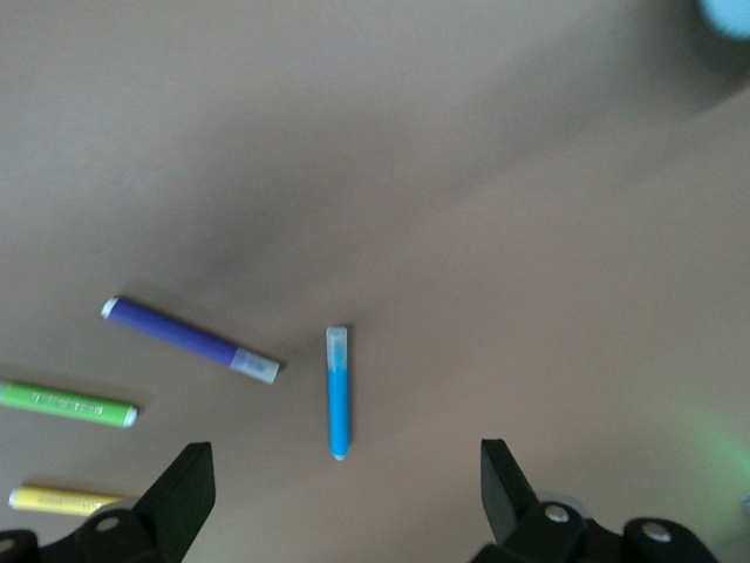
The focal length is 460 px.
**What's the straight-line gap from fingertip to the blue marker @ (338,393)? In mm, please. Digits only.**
206

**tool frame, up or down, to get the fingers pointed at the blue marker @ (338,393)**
down

